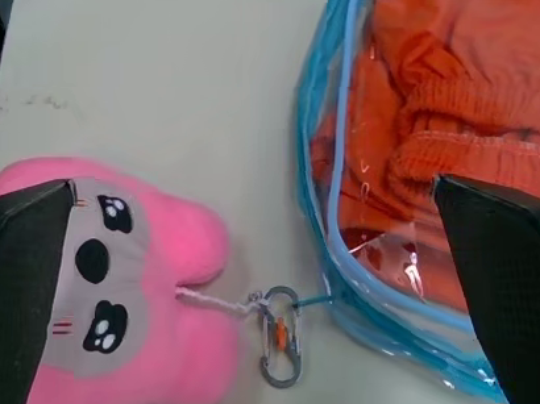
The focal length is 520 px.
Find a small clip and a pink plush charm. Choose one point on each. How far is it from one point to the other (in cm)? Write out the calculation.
Small clip: at (282, 337), depth: about 18.3 cm
Pink plush charm: at (127, 346), depth: about 14.7 cm
Difference in the image plane: about 4.8 cm
Depth difference = 18.3 - 14.7 = 3.6 cm
Total distance = sqrt(difference in the image plane^2 + depth difference^2) = sqrt(4.8^2 + 3.6^2) = 6.0 cm
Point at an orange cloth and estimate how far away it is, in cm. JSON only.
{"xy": [501, 74], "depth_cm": 21.4}
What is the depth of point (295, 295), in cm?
19.0
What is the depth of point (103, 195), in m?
0.170
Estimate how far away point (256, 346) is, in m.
0.183
